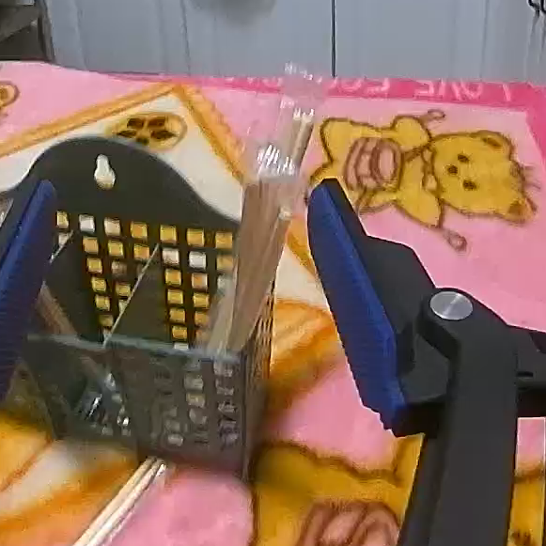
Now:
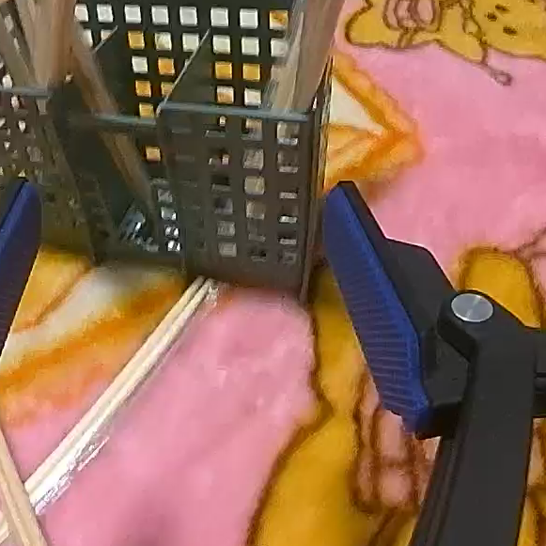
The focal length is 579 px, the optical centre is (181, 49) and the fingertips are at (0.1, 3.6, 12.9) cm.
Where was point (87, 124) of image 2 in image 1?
[44, 340]
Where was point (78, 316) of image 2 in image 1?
[40, 486]
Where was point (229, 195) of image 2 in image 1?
[173, 403]
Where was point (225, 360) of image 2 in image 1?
[172, 532]
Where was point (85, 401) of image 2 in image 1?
out of view
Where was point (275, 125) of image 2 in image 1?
[212, 363]
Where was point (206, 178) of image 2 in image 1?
[152, 389]
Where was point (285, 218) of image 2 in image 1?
[224, 421]
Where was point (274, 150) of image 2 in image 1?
[212, 378]
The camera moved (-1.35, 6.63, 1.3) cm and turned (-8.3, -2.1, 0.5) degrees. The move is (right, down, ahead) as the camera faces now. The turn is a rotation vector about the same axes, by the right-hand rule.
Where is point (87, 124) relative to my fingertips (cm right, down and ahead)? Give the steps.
Same point in image 1: (44, 340)
Lens distortion: too large to triangulate
Depth: about 24.1 cm
Right of the camera = (x - centre x) * depth / focal length = (87 - 181) * 24.1 / 579 = -3.9 cm
Down from the camera = (y - centre y) * depth / focal length = (124 - 49) * 24.1 / 579 = 3.1 cm
From the fingertips = (right, down, depth) - fingertips = (-3.9, 3.1, 24.1) - (0.1, 3.6, 12.9) = (-4.0, -0.5, 11.2) cm
Between the fingers? no
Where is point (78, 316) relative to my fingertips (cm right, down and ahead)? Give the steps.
Same point in image 1: (40, 486)
Lens distortion: too large to triangulate
Depth: about 25.6 cm
Right of the camera: about -5.0 cm
Down from the camera: about 12.9 cm
From the fingertips = (right, down, depth) - fingertips = (-5.0, 12.9, 25.6) - (0.1, 3.6, 12.9) = (-5.1, 9.3, 12.7) cm
Between the fingers? no
